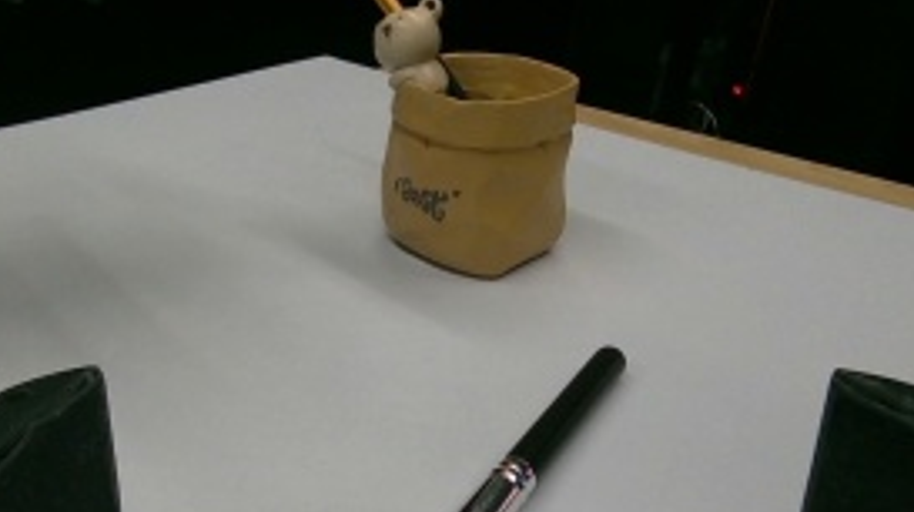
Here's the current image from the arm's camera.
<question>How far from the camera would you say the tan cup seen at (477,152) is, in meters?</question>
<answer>Close to 0.287 m.</answer>
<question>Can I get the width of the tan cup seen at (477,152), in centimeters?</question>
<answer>I'd say 7.6 cm.</answer>
